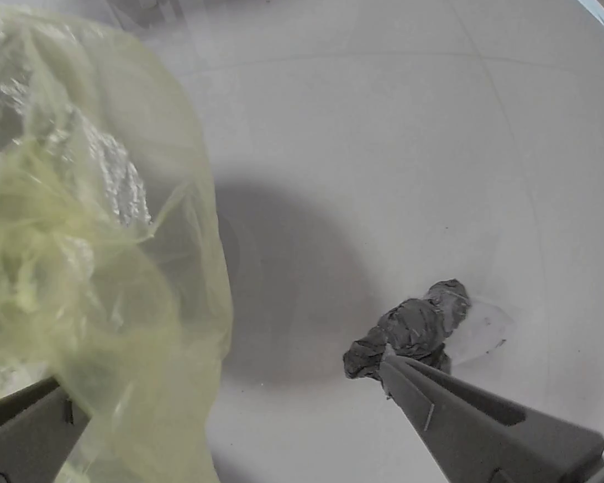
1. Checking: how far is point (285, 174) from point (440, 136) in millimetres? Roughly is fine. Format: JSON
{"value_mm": 219}
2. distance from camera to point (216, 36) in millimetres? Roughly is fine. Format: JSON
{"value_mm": 346}
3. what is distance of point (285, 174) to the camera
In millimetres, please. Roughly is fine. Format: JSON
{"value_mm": 336}
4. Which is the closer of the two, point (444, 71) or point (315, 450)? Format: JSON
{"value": "point (315, 450)"}
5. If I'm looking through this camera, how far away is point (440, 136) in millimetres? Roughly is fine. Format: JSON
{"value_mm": 364}
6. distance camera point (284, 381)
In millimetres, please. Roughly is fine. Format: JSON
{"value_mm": 313}
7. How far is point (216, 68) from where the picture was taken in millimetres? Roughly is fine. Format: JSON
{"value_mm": 340}
